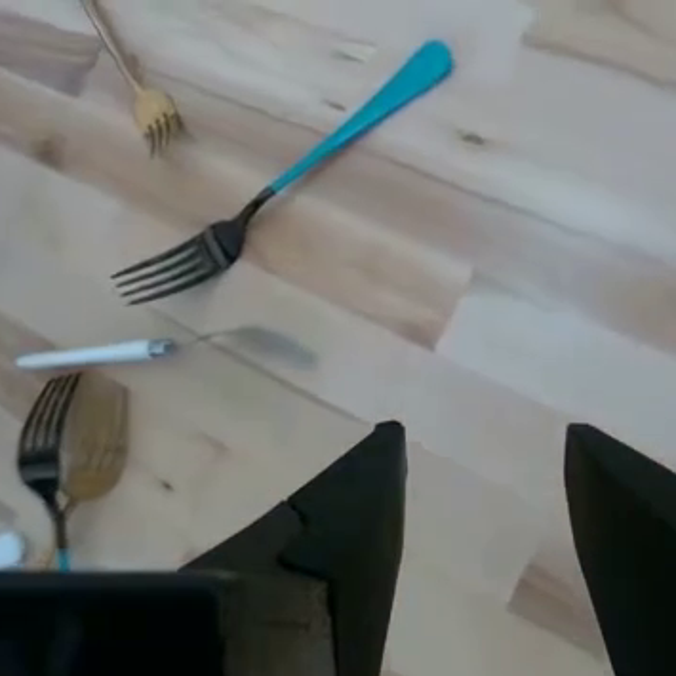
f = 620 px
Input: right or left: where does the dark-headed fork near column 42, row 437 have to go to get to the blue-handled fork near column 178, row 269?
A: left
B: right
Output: B
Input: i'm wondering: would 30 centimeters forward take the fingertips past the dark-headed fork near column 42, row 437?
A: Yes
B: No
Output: A
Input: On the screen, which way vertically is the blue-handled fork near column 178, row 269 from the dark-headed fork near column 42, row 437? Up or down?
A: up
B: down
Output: A
